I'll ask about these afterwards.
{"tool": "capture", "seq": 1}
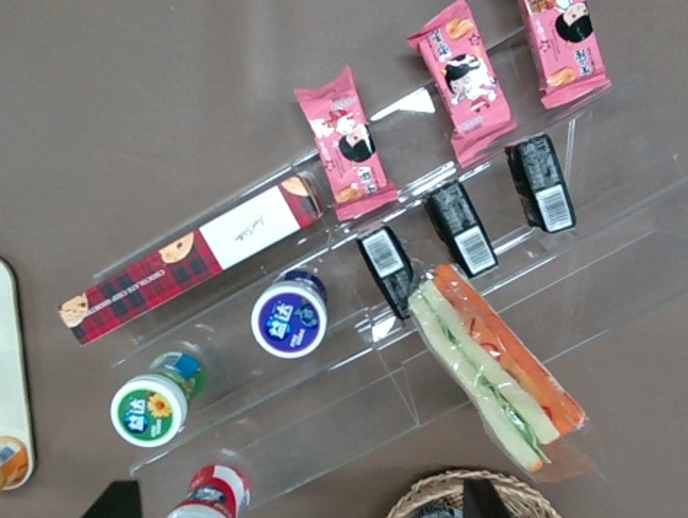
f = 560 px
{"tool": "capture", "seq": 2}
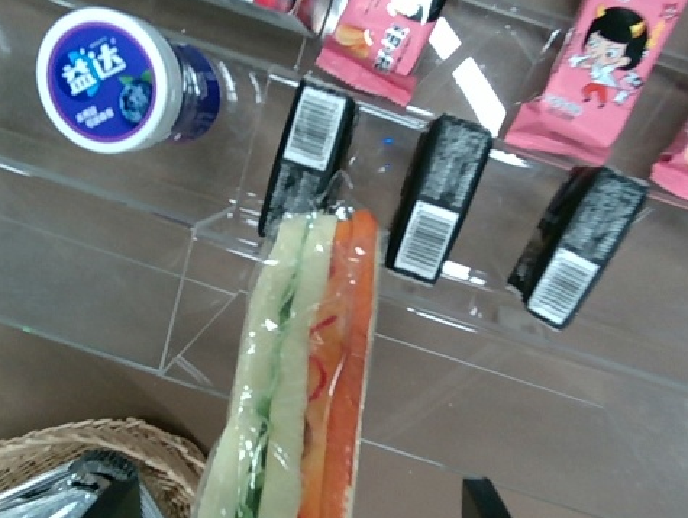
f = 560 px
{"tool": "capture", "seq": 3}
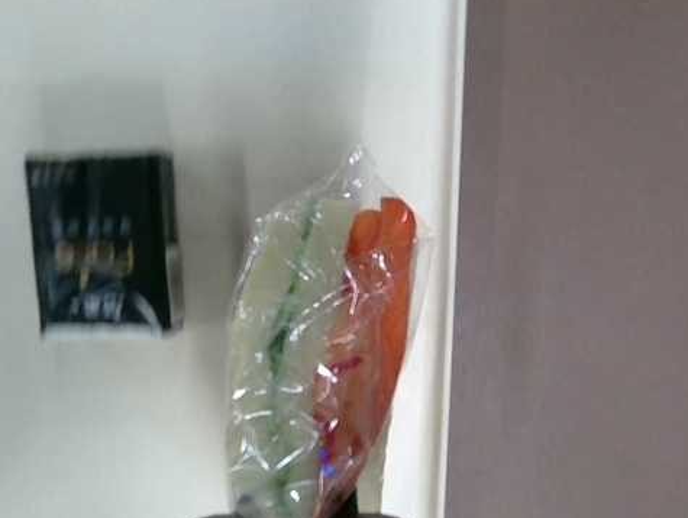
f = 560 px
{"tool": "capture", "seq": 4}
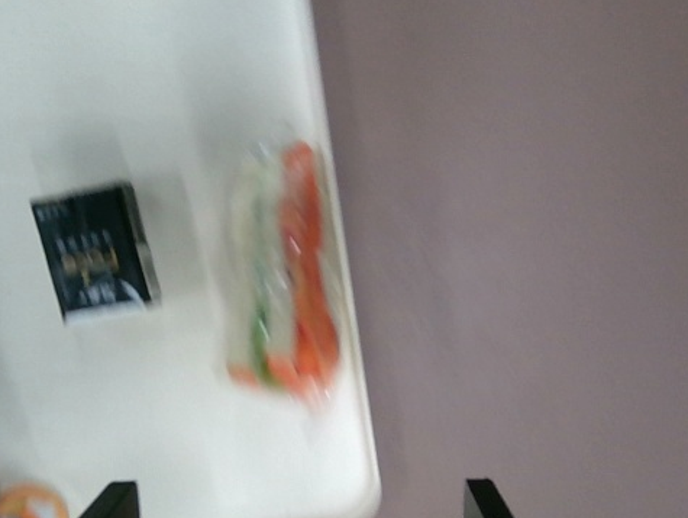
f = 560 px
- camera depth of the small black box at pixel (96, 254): 0.313 metres.
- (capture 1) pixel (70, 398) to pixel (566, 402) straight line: 0.513 metres.
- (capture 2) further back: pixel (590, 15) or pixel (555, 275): Pixel (590, 15).
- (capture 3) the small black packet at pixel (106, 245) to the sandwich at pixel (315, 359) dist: 0.121 metres.
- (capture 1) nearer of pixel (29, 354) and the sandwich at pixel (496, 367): The sandwich at pixel (496, 367).
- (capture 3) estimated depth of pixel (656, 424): 0.251 metres.
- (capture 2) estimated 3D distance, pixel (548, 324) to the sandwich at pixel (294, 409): 0.133 metres.
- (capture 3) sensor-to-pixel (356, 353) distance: 0.135 metres.
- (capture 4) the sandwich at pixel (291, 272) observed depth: 0.312 metres.
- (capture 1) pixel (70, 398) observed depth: 0.598 metres.
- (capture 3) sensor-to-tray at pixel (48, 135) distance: 0.242 metres.
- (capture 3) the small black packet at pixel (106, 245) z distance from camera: 0.215 metres.
